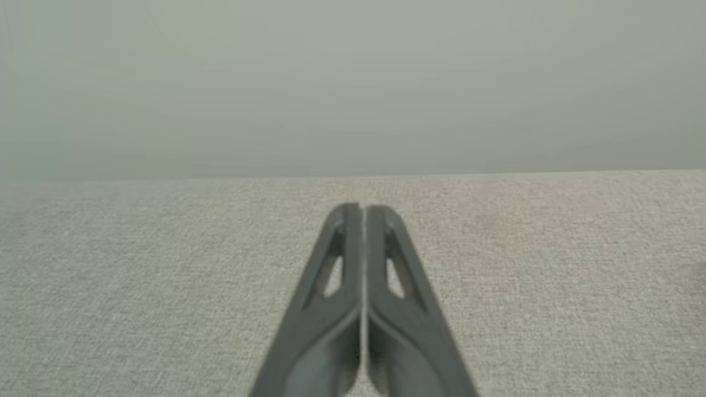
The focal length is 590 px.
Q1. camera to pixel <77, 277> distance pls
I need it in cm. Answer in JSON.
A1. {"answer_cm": 37.1}

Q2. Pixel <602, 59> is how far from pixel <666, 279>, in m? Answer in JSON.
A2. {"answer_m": 0.367}

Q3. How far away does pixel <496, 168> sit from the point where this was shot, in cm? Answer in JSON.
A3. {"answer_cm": 71.1}

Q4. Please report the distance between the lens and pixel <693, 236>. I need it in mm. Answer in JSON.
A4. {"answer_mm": 371}

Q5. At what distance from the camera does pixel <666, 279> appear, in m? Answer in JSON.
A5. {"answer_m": 0.334}

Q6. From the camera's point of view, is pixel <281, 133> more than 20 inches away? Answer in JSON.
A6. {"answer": true}

